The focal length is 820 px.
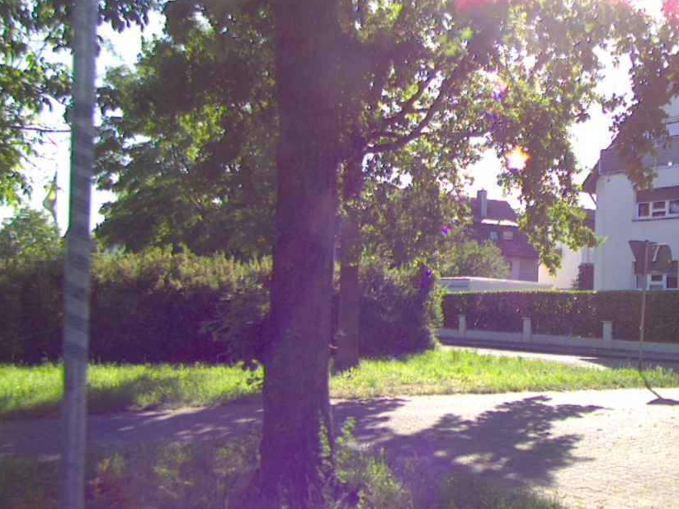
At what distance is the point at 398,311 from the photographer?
21929mm

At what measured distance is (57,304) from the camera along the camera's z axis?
1764 cm

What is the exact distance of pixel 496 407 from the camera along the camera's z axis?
10.2m

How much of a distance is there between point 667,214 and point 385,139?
20.3 m

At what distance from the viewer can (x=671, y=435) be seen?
837 cm

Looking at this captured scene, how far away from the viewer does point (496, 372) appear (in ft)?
47.5

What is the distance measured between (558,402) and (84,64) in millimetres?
9721

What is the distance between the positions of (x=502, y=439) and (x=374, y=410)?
6.53ft

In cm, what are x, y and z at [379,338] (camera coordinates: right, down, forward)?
(108, 215, 2145)

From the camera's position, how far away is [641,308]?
91.4ft

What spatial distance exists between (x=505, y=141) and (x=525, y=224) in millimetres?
1797

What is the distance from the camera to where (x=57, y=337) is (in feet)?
56.9

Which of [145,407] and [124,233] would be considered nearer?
[124,233]

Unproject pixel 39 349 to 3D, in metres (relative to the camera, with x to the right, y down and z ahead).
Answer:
(-6.18, 1.92, 17.43)

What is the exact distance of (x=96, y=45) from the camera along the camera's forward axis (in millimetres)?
2160

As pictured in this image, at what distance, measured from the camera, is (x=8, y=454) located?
22.1 ft

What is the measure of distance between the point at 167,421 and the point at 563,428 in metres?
4.19

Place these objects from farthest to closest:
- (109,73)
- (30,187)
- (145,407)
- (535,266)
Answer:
(535,266) > (30,187) > (145,407) > (109,73)

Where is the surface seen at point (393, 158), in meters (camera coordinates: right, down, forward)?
(0.89, -1.47, 13.33)

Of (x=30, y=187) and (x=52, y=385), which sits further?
(x=30, y=187)

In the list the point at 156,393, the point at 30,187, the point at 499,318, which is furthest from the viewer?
the point at 499,318

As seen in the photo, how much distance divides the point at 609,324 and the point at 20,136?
2222 cm

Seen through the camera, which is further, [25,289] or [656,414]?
[25,289]
